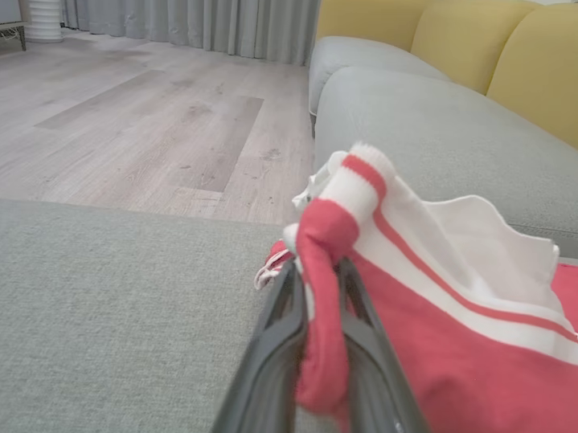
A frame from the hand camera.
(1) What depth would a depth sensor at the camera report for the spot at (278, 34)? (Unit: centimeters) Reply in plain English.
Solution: Approximately 335 cm.
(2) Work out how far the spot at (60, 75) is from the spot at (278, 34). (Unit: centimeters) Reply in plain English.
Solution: Estimated: 184 cm.
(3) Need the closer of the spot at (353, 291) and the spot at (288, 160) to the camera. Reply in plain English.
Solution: I'd say the spot at (353, 291).
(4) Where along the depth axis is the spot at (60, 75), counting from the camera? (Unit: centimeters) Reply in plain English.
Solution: It's 208 cm away.
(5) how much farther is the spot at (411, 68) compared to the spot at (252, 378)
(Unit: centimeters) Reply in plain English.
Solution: I'd say 155 cm.
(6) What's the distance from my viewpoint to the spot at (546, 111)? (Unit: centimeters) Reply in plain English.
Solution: Roughly 107 cm from the viewpoint.
